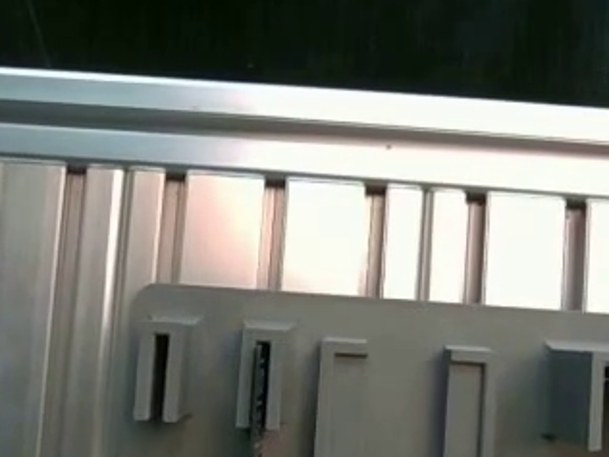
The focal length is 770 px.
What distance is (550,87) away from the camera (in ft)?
3.63

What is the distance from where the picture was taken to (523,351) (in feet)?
0.95

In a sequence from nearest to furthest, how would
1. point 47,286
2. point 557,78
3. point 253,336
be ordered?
point 253,336 < point 47,286 < point 557,78

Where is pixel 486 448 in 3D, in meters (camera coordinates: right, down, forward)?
(0.066, 0.080, 0.273)

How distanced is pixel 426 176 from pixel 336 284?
0.183 ft

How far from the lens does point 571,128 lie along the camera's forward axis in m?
0.31

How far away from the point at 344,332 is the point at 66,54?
3.096 ft

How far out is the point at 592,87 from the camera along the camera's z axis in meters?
1.10

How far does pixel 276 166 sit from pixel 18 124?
10.4cm

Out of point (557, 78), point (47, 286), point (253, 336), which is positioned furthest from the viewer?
point (557, 78)

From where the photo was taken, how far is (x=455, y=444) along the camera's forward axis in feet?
0.91

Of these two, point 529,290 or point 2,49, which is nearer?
point 529,290

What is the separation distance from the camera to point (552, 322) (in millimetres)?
293

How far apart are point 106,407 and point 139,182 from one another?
8.9cm

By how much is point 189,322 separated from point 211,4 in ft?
3.00

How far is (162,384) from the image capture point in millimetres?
274

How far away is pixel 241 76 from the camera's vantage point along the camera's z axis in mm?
1107

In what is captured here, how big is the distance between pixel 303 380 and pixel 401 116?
4.33 inches

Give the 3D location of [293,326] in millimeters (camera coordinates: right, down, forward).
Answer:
(-4, 37, 285)

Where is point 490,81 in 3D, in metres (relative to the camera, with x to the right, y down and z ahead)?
(0.264, -0.207, 1.107)

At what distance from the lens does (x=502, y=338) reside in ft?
0.95

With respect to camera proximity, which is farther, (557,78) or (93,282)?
(557,78)

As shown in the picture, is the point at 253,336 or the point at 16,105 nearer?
the point at 253,336
